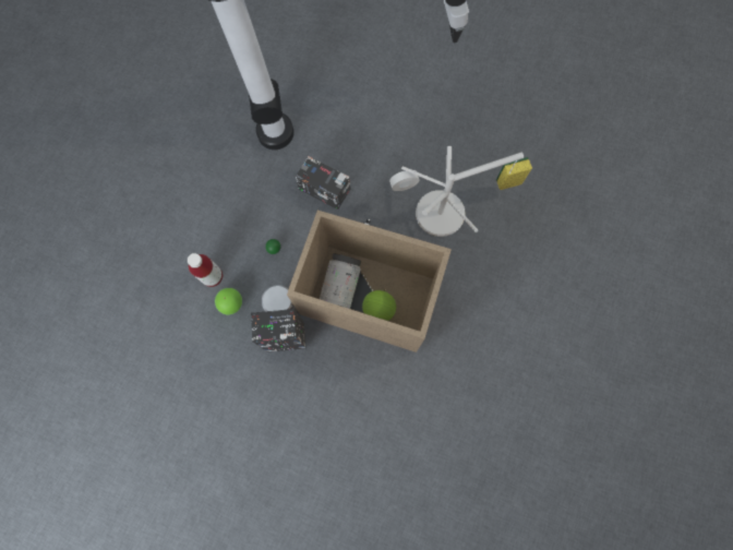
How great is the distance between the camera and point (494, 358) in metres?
1.32

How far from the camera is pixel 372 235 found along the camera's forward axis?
1197 millimetres

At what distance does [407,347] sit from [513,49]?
888mm

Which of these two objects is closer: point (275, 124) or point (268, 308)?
point (268, 308)

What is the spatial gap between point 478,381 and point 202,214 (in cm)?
82.2

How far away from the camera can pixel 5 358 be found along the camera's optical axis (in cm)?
133.1

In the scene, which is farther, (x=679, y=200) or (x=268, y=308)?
(x=679, y=200)

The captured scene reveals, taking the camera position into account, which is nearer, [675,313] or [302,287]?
[302,287]

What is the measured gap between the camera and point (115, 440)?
1.28m

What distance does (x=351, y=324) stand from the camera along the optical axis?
124.0 centimetres

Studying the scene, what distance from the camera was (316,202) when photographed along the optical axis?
1.43m

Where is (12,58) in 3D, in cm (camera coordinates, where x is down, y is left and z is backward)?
(-64.8, 105.8, -156.3)

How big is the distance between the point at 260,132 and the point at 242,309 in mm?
478

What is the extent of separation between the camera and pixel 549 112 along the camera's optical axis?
1.49 meters

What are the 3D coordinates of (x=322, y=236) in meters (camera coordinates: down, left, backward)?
(-0.091, 0.104, -1.268)

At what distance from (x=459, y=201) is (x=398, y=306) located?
314mm

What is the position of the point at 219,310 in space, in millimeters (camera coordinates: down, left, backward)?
(87, 360, -1314)

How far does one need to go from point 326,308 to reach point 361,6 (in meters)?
0.97

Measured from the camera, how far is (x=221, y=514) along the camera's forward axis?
1.23 metres

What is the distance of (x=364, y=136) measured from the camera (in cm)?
147.8

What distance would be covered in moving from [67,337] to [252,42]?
0.86 metres
